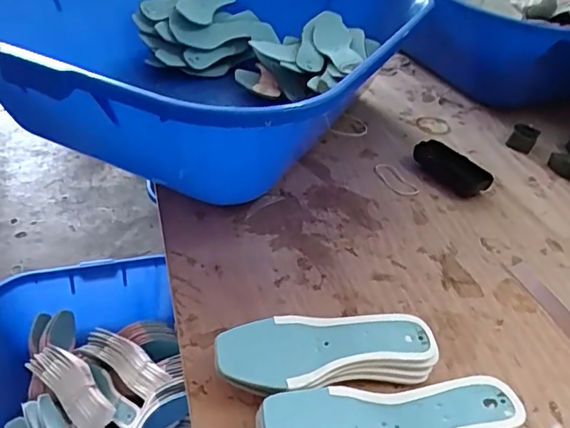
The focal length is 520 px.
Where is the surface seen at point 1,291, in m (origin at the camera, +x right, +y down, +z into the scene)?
(-0.636, 0.175, 1.171)

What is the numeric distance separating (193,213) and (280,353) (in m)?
0.229

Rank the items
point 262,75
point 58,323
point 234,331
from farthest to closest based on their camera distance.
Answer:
1. point 58,323
2. point 262,75
3. point 234,331

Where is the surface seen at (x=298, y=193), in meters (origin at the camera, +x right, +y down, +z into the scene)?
(0.017, -0.026, 0.652)

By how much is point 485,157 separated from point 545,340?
34.9 centimetres

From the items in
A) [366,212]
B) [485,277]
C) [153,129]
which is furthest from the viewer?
[366,212]

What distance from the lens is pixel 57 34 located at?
0.824m

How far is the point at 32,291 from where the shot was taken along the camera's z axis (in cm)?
118.3

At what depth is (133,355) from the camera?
1.103 metres

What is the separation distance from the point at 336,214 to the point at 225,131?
0.224 metres

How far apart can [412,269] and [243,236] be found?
0.188 m

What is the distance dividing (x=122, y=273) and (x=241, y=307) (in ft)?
2.790

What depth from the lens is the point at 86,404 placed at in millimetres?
1026

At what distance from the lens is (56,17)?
77.1 cm

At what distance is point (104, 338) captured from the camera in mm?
1130

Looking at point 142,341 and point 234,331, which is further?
point 142,341

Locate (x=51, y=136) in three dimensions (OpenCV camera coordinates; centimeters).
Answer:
(-27.3, -9.0, 61.0)

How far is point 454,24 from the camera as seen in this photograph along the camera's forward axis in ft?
2.750

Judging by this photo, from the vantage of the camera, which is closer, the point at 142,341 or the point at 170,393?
the point at 170,393

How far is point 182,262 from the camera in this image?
1.723ft

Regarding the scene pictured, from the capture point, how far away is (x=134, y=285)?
50.31 inches

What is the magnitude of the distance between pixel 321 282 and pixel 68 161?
152.4 cm

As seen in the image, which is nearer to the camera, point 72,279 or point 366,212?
point 366,212
